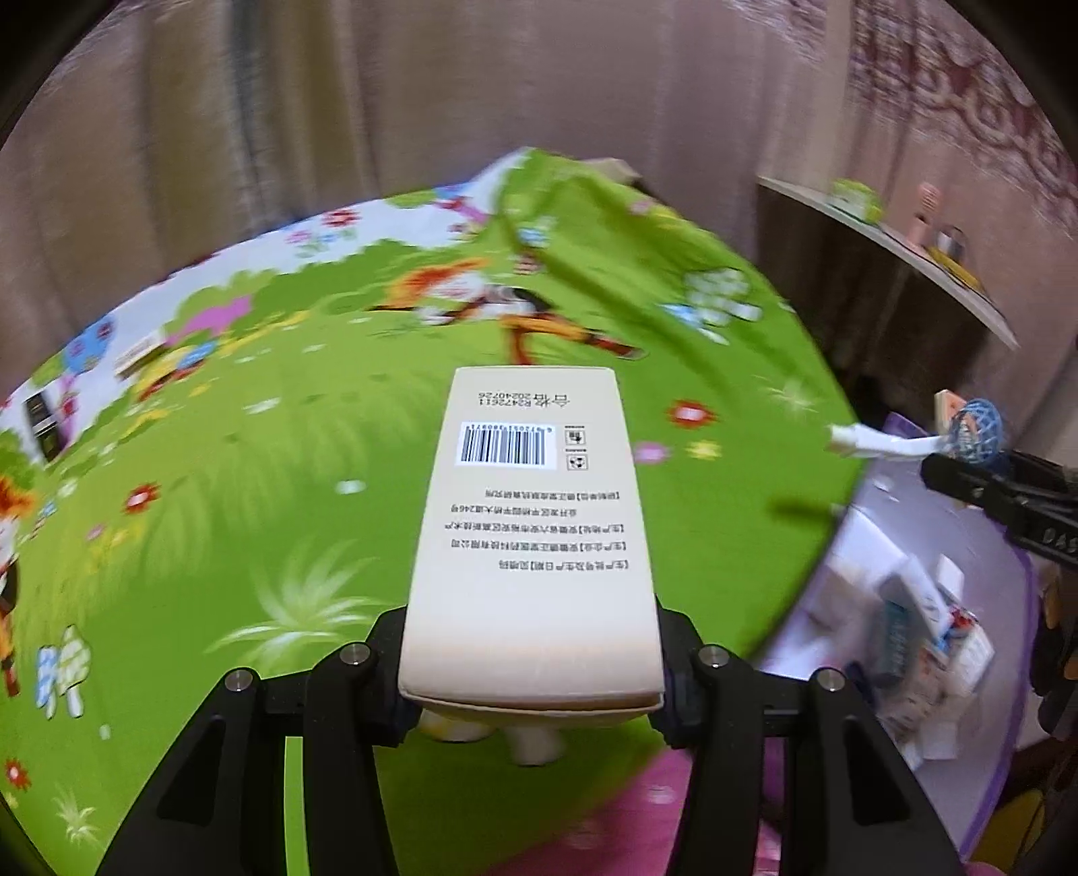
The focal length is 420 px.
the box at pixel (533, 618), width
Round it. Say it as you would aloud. five centimetres
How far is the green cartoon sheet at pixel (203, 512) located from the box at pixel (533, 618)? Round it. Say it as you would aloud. twenty-four centimetres
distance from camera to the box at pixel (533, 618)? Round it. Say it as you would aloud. eight centimetres
